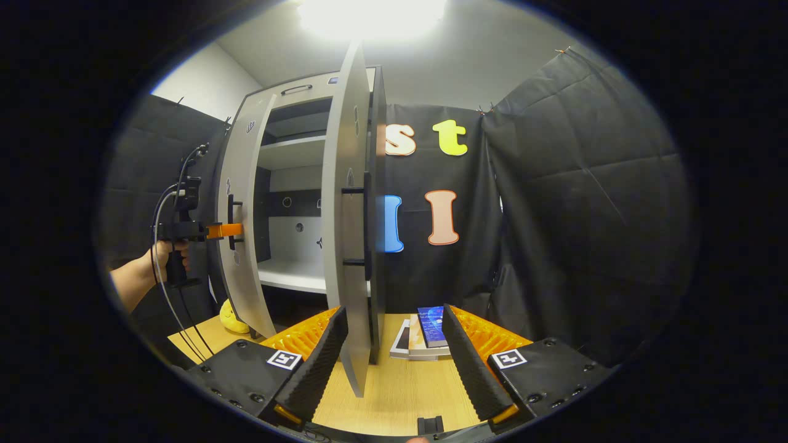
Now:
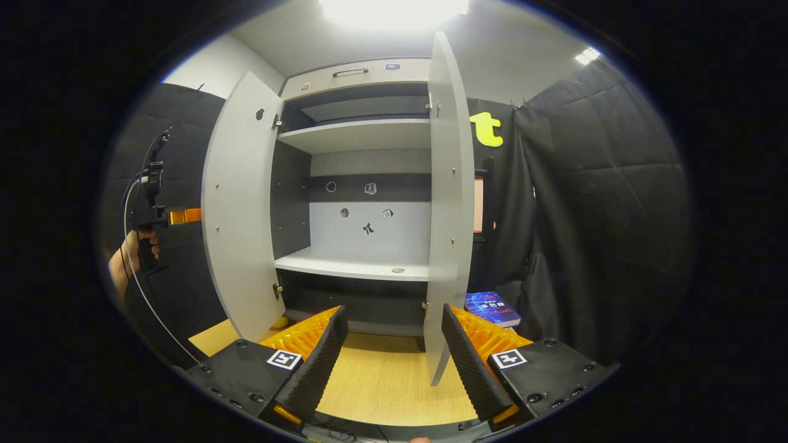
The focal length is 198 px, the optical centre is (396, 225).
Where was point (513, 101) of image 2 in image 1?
[481, 107]
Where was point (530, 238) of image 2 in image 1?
[497, 249]
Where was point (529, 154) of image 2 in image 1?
[495, 161]
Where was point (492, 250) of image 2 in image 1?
[458, 262]
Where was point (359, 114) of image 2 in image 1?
[312, 130]
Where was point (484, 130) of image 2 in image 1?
[447, 138]
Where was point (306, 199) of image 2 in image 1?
[266, 214]
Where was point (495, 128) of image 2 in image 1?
[459, 136]
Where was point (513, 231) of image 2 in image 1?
[479, 241]
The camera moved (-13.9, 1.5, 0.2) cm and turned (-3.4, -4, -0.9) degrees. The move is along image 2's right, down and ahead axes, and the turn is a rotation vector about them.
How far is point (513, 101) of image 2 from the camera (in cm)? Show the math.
In image 1: (481, 107)
Lens distortion: too large to triangulate
Depth ~ 91.9 cm
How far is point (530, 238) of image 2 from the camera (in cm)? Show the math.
In image 1: (497, 249)
Lens distortion: too large to triangulate
Depth ~ 89.7 cm
